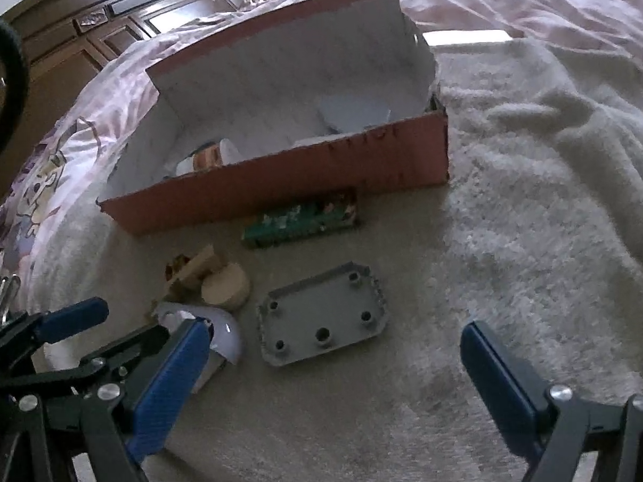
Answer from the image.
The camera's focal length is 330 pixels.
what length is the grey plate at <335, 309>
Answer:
roughly 3 inches
